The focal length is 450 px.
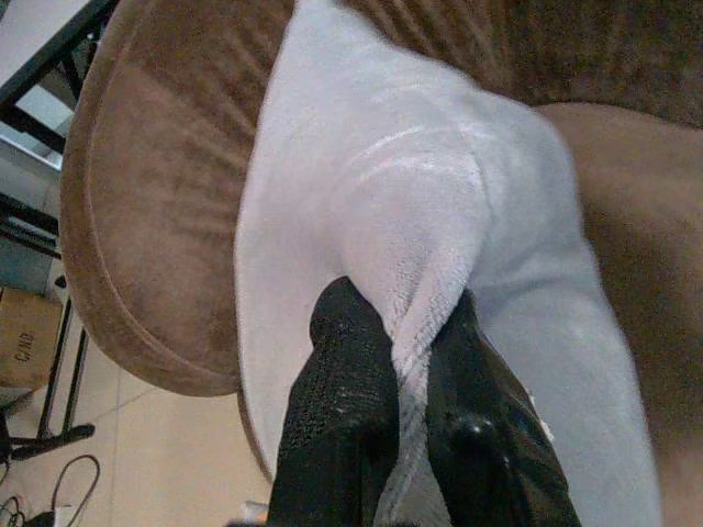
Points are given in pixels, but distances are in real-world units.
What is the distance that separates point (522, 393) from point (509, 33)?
54.6cm

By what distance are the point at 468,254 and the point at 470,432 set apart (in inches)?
1.11

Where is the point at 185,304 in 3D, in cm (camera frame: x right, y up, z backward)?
(-20.3, -5.0, -53.0)

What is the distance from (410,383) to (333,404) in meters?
0.014

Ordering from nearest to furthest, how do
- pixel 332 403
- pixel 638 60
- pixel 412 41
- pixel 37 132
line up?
1. pixel 332 403
2. pixel 638 60
3. pixel 412 41
4. pixel 37 132

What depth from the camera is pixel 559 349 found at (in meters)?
0.117

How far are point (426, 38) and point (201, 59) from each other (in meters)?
0.266

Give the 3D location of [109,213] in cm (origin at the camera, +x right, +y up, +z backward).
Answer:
(-28.3, 5.6, -51.0)

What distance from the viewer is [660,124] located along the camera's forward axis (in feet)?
1.618

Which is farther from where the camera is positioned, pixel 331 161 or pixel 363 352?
pixel 331 161

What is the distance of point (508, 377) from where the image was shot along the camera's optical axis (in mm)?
67

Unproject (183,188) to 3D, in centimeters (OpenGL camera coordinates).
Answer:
(-20.9, 9.0, -54.3)

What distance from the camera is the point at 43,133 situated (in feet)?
2.574

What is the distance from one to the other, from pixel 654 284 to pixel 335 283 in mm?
439

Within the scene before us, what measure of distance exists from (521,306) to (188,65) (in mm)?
540

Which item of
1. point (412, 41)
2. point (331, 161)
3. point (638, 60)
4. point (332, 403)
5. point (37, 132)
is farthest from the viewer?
point (37, 132)

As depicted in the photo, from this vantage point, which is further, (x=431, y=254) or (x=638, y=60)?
(x=638, y=60)

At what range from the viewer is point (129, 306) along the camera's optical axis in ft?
1.657

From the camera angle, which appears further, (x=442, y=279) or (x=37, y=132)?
(x=37, y=132)

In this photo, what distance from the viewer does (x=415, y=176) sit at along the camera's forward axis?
90 mm

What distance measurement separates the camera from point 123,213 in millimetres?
513

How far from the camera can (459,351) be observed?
0.068m

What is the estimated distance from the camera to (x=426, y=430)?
0.221 ft
